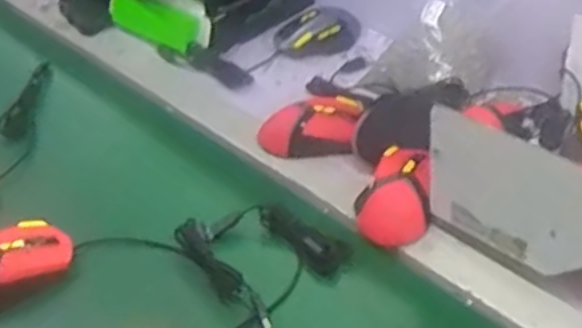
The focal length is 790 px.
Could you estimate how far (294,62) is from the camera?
102.3 centimetres

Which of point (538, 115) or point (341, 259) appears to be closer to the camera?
point (341, 259)

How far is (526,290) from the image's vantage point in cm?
69.7

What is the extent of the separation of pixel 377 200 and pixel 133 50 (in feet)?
1.643

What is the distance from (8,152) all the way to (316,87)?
0.386 metres

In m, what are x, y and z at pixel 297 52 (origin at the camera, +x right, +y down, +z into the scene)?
(0.009, -0.145, 1.031)

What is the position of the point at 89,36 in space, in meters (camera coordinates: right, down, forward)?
(-0.295, -0.187, 1.166)

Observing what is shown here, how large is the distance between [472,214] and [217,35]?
0.479 meters

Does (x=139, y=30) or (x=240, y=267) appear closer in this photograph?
(x=240, y=267)

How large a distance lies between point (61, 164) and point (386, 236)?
0.416 metres

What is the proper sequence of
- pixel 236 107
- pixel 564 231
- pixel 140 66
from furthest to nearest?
pixel 140 66
pixel 236 107
pixel 564 231

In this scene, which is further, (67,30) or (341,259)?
(67,30)

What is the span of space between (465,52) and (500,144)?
26.6cm

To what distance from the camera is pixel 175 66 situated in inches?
41.30

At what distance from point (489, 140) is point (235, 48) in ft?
1.558

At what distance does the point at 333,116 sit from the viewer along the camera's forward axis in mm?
860

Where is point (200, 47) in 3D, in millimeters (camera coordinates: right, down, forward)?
(-119, -153, 1041)

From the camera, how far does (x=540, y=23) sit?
0.851 m

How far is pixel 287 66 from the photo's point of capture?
1023 millimetres

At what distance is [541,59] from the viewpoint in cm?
87.4

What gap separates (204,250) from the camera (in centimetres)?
74.8

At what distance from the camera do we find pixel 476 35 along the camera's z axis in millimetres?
893

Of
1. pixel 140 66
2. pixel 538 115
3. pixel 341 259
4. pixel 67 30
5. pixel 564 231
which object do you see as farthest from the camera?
pixel 67 30
